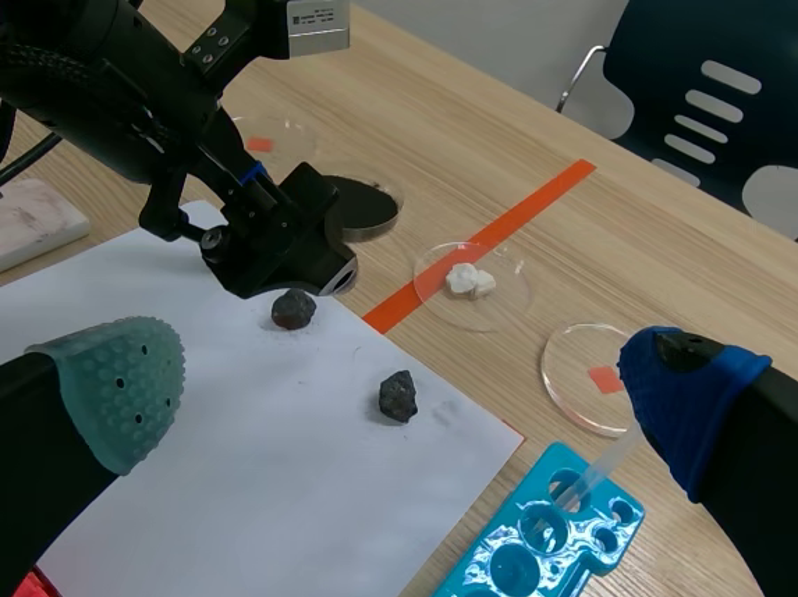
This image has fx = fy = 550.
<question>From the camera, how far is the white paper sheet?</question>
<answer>26.5 centimeters</answer>
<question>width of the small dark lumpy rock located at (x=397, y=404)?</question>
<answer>2.1 centimeters</answer>
